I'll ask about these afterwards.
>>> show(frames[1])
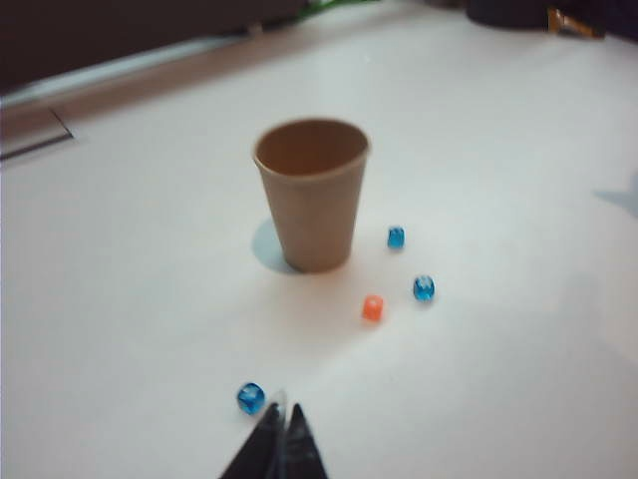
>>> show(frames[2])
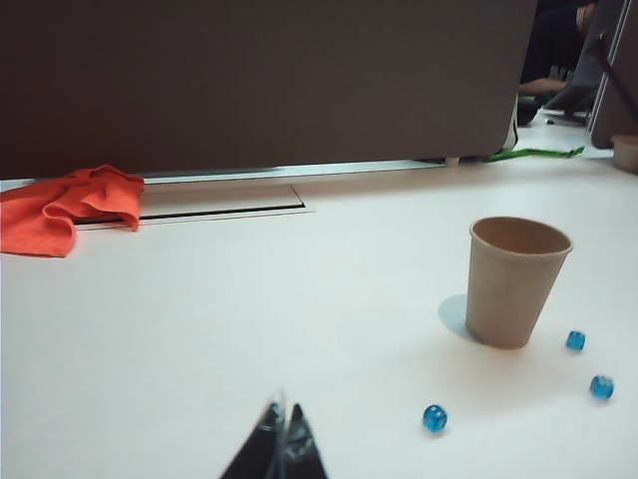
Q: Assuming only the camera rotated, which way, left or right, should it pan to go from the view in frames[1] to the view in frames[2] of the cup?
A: Left.
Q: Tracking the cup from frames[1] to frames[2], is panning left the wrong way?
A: Yes.
